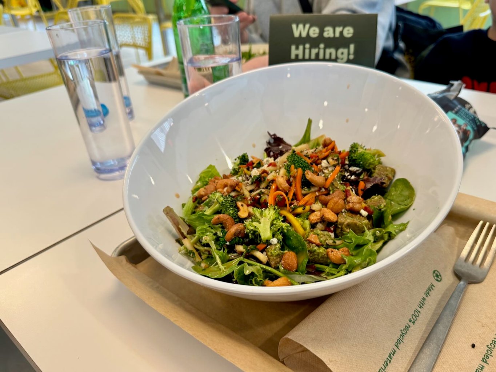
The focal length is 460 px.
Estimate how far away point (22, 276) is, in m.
0.348
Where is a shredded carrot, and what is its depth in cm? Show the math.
Position in the image: (298, 184)
Edges: (298, 201), (299, 168)
Apparent size = sqrt((299 - 298)^2 + (201 - 168)^2) = 33 px
Physical size ≈ 2.4 cm
Distance from the camera = focal length * physical size / apparent size = 460 * 2.4 / 33 = 33.5 cm
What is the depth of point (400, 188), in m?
0.345
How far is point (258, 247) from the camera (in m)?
0.311
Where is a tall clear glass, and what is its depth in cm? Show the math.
Position in the image: (94, 94)
Edges: (75, 22), (118, 178)
Apparent size = sqrt((118 - 75)^2 + (178 - 22)^2) = 162 px
Physical size ≈ 15.5 cm
Distance from the camera = focal length * physical size / apparent size = 460 * 15.5 / 162 = 44.0 cm
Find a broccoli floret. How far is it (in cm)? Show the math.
Position in the image: (265, 223)
Edges: (246, 230), (281, 217)
Apparent size = sqrt((281 - 246)^2 + (230 - 217)^2) = 37 px
Physical size ≈ 2.6 cm
Distance from the camera = focal length * physical size / apparent size = 460 * 2.6 / 37 = 32.3 cm
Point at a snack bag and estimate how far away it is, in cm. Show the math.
Position in the image: (460, 114)
Edges: (445, 88), (475, 139)
Apparent size = sqrt((475 - 445)^2 + (139 - 88)^2) = 59 px
Physical size ≈ 5.4 cm
Distance from the camera = focal length * physical size / apparent size = 460 * 5.4 / 59 = 42.1 cm
